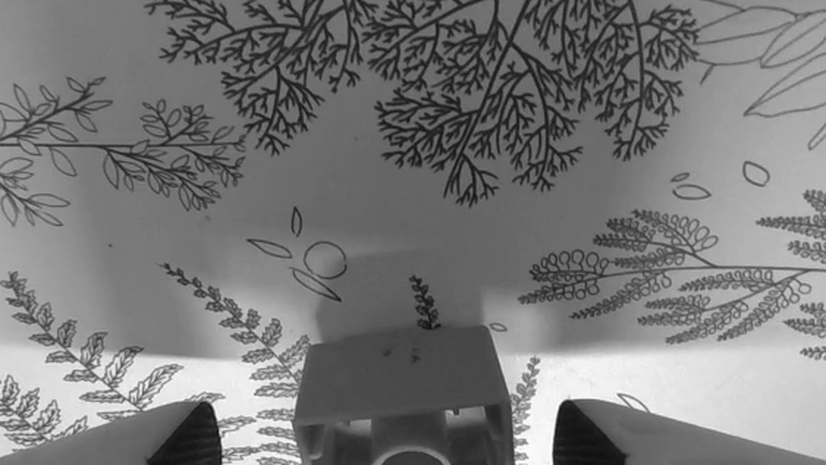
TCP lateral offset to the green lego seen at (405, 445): right: 3 millimetres
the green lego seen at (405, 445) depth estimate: 86 millimetres
